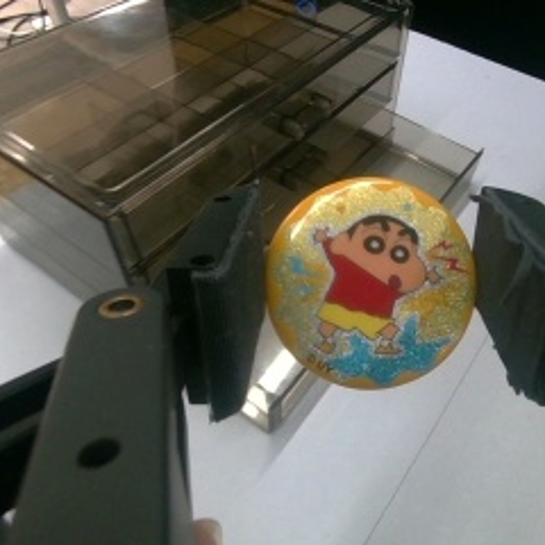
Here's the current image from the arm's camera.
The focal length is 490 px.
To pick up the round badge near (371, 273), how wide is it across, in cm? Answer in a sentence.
My estimate is 4.0 cm.
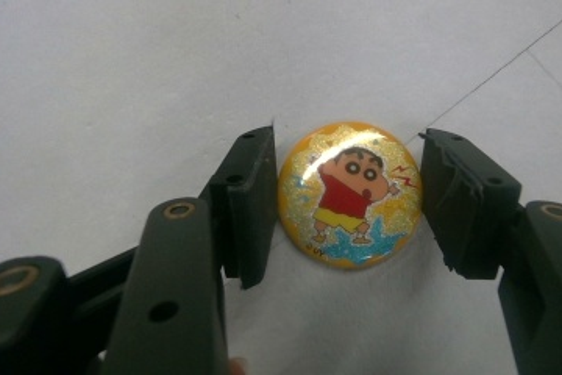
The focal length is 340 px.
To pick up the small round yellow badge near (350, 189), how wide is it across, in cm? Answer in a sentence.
My estimate is 4.0 cm.
